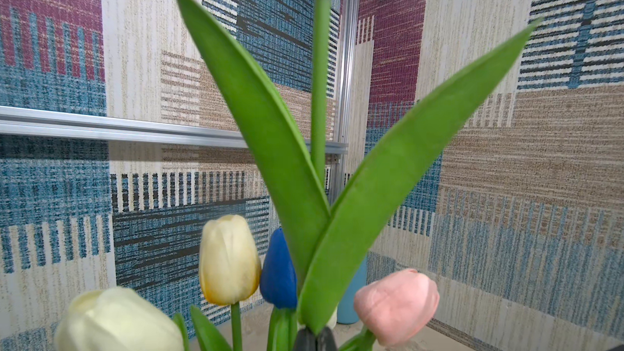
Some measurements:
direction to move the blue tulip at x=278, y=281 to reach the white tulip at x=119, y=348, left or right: left
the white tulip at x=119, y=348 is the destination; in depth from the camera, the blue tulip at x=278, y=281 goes closer
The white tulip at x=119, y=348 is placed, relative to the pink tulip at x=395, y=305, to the left in this shot.
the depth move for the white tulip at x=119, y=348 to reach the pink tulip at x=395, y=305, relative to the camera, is farther
